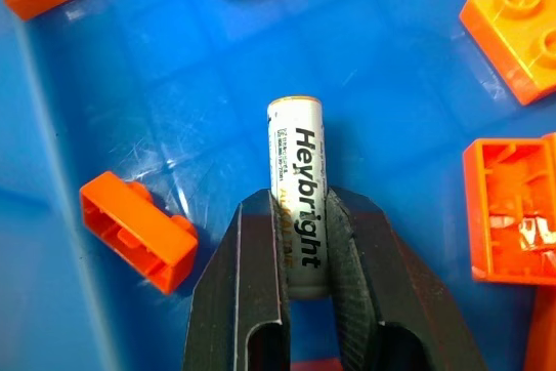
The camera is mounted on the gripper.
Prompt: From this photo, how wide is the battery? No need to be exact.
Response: 12 mm

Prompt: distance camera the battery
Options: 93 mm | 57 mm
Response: 93 mm

